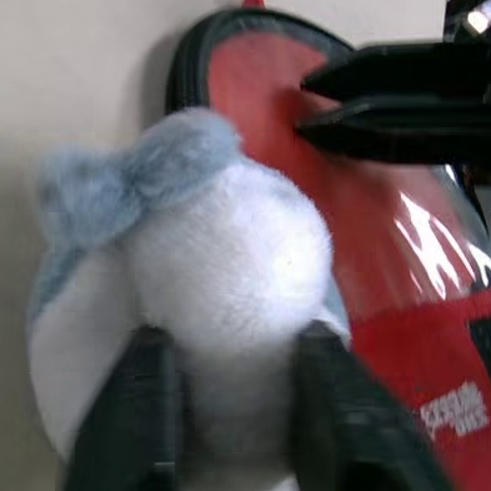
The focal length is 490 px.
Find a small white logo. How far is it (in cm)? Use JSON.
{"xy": [459, 410], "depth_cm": 17.4}
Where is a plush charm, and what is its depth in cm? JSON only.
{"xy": [173, 234], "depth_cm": 8.5}
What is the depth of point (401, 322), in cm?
18.1
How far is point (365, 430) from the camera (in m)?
0.063
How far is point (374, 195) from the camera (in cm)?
20.5
